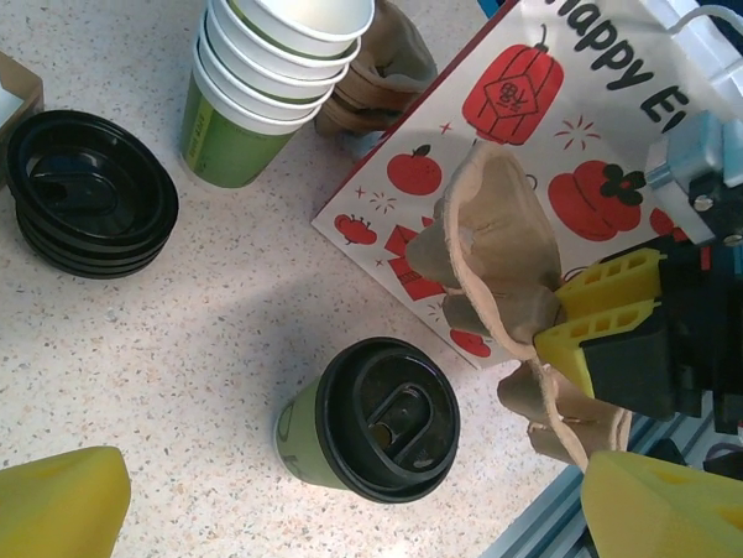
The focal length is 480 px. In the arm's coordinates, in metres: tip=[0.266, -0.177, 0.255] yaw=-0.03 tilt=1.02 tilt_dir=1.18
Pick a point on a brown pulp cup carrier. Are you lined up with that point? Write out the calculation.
Brown pulp cup carrier: pixel (488, 248)
Where the gripper would land if it went straight down: (152, 506)
Offset right in the image ≈ 0.146 m
Offset up in the image ≈ 0.145 m
Image right, in the arm's axes = (cos(yaw), sin(yaw)) = (cos(-0.03), sin(-0.03)) = (1.000, -0.030)
Image up, in the arm's axes = (-sin(yaw), cos(yaw)) = (0.030, 1.000)
Move = offset right * image right + offset up * image up = 0.146 * (1.000, -0.030) + 0.145 * (0.030, 1.000) = (0.150, 0.141) m
New position = tip + move = (0.266, -0.177) + (0.150, 0.141) = (0.416, -0.036) m
Length of the move = sqrt(0.150^2 + 0.141^2) = 0.206 m
Lined up (within 0.02 m)? 0.206 >= 0.02, so no
